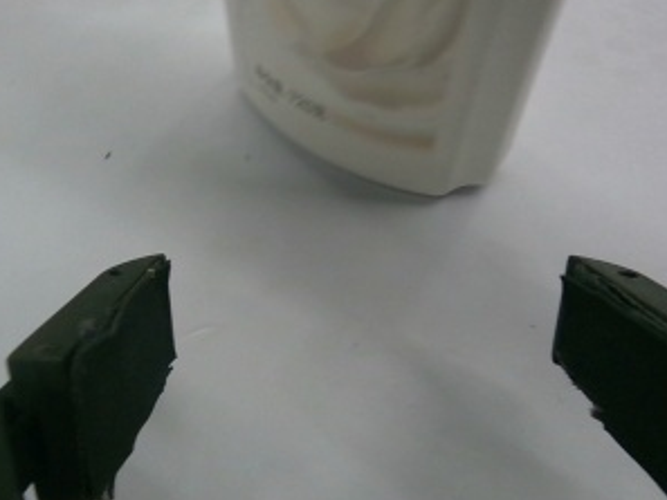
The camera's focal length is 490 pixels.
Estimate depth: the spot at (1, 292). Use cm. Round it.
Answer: Approx. 14 cm
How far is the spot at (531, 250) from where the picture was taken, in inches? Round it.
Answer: Approx. 6 in
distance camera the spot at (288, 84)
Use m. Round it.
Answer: Approx. 0.14 m
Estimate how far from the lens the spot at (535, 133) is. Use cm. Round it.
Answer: Approx. 17 cm
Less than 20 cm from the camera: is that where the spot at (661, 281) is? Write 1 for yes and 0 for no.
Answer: 1
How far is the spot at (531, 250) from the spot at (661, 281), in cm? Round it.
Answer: Approx. 4 cm
